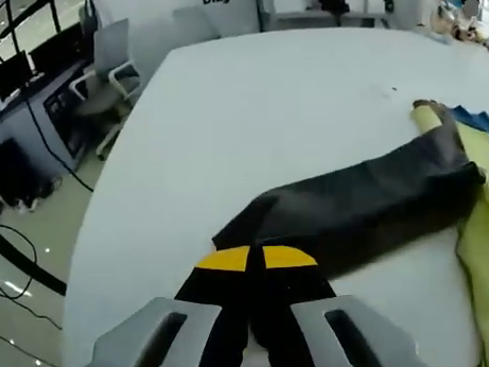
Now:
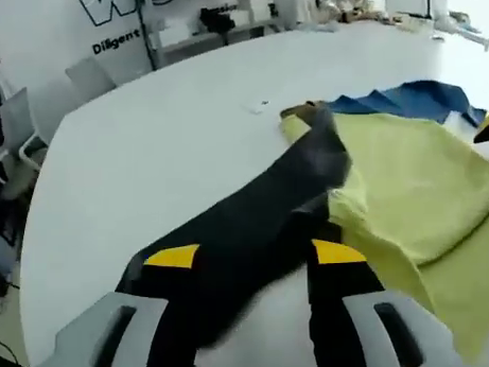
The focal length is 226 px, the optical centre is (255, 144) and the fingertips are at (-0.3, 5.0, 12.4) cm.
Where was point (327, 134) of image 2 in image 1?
[452, 133]
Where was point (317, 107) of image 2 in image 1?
[442, 108]
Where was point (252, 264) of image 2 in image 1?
[384, 227]
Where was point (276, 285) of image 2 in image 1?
[393, 254]
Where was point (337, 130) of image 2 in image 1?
[459, 133]
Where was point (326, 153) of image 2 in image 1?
[450, 149]
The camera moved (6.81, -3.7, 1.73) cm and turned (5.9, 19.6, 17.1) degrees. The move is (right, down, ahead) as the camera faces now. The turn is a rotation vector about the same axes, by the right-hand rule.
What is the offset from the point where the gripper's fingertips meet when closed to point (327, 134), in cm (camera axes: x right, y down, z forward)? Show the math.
Same point in image 1: (452, 133)
Lens distortion: too large to triangulate
Depth ≈ 25.5 cm
Right of the camera ≈ 8.4 cm
Down from the camera ≈ -1.2 cm
Offset = (right, down, depth) - fingertips = (8.4, -1.2, 25.5) - (-0.3, 5.0, 12.4) = (8.7, -6.2, 13.1) cm
If I closed now, would that point be between the fingertips? no
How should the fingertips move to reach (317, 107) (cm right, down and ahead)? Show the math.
Same point in image 1: (442, 108)
Lens distortion: too large to triangulate
Depth ≈ 31.4 cm
Right of the camera ≈ 9.0 cm
Down from the camera ≈ -5.3 cm
Offset = (right, down, depth) - fingertips = (9.0, -5.3, 31.4) - (-0.3, 5.0, 12.4) = (9.3, -10.3, 19.0) cm
If I closed now, would that point be between the fingertips? no
